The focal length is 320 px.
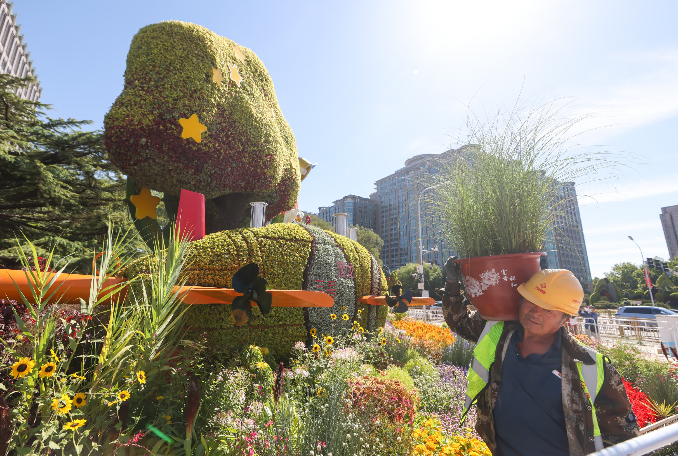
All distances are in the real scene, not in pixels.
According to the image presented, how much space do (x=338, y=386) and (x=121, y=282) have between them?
1.94 metres

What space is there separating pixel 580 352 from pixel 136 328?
2812 millimetres

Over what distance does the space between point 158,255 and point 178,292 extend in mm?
316

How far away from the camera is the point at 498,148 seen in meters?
2.07

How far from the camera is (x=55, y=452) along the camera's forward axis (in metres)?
1.62

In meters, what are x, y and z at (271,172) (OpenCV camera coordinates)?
(-1.23, -1.00, 5.75)

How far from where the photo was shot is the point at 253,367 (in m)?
3.40

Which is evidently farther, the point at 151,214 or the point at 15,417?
the point at 151,214

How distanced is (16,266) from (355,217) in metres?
51.2

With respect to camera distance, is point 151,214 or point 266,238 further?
point 151,214

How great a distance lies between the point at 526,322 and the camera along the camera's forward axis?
68.0 inches

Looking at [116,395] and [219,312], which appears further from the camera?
[219,312]

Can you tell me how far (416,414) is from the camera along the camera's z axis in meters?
3.09

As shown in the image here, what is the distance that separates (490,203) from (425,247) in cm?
112

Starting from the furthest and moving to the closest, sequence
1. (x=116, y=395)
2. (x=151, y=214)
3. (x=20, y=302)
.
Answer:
(x=151, y=214), (x=20, y=302), (x=116, y=395)

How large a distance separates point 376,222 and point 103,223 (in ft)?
158

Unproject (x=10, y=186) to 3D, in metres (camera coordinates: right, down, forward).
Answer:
(-8.88, -1.11, 8.53)

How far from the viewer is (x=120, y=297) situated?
2.92m

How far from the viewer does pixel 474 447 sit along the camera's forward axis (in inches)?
94.3

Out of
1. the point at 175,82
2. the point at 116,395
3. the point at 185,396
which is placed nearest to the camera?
the point at 116,395

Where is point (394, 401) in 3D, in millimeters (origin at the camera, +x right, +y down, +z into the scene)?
(522, 1634, 2969)

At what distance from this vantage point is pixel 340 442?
2166 mm

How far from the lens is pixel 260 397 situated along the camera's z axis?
110 inches
